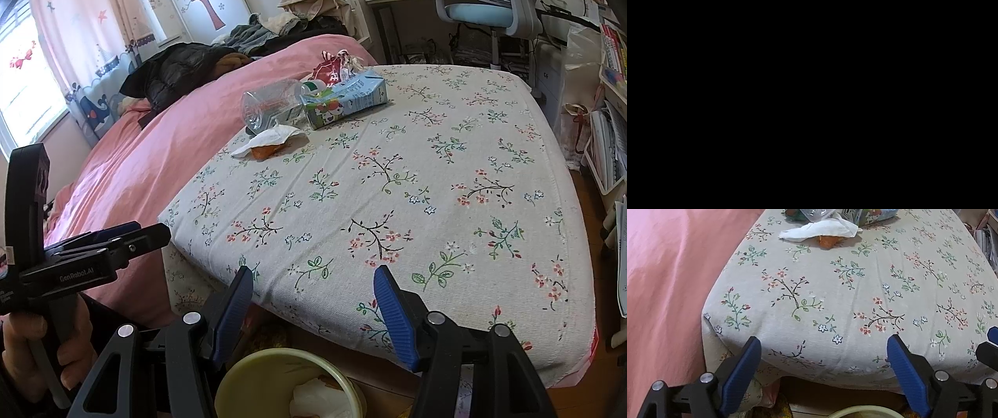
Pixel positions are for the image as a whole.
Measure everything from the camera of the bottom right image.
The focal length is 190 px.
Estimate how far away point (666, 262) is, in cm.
17.3
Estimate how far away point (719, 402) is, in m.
0.056
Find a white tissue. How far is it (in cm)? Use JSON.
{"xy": [821, 230], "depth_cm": 25.4}
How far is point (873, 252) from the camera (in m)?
0.273
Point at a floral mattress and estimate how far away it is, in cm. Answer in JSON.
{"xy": [854, 292], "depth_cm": 21.7}
